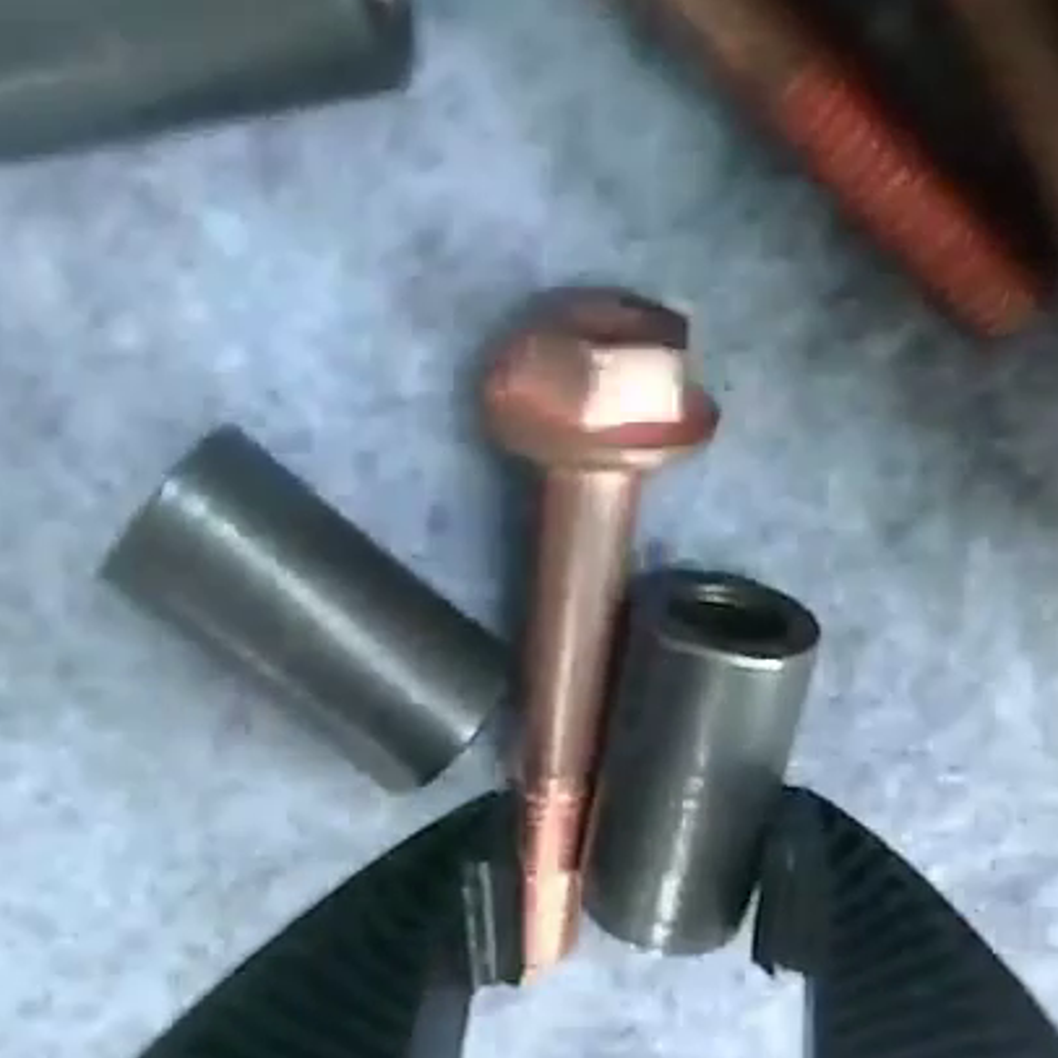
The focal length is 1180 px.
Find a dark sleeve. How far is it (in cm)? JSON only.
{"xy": [702, 767], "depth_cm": 12.3}
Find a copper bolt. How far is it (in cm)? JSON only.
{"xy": [574, 595], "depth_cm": 12.4}
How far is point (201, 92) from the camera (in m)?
0.103
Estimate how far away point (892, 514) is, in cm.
12.7
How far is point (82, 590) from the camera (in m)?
0.128
